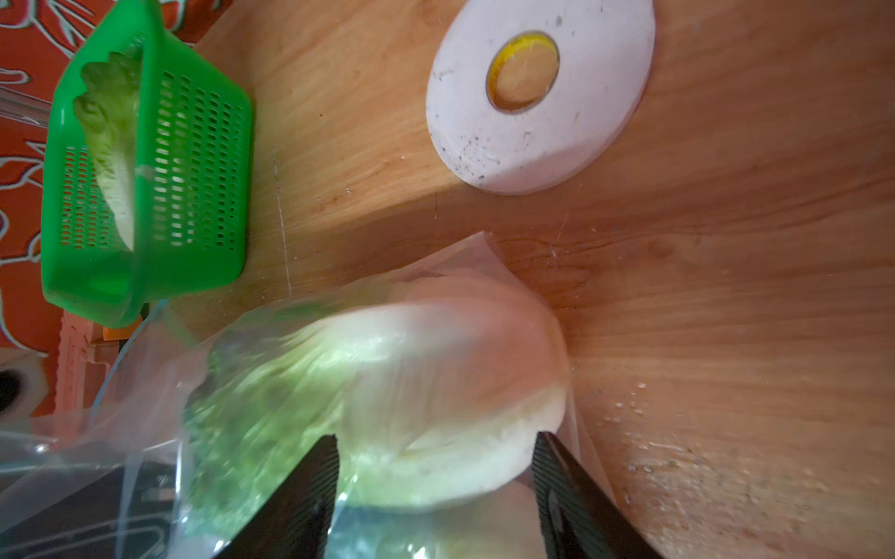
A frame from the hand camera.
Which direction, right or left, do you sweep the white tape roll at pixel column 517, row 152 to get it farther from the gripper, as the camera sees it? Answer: right
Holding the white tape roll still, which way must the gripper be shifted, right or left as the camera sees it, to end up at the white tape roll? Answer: right
